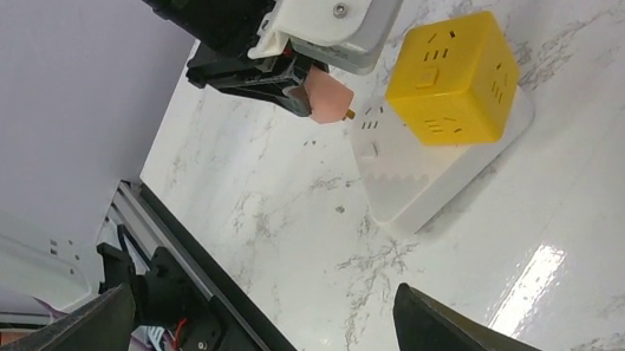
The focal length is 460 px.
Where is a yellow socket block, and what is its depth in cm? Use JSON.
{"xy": [455, 76], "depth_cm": 27.5}
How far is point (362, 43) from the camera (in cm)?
19.0
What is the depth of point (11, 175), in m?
0.720
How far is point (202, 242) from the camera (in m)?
0.601
